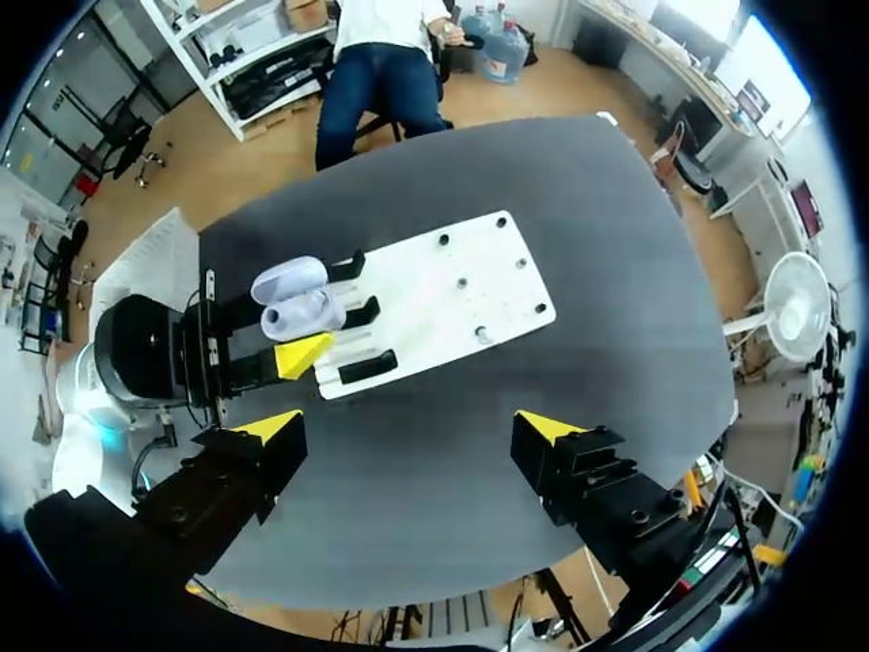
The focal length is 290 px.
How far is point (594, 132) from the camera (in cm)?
39.6
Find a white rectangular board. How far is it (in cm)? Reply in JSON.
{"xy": [439, 292], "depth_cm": 33.8}
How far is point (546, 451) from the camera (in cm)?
7.4
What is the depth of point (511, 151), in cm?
38.6
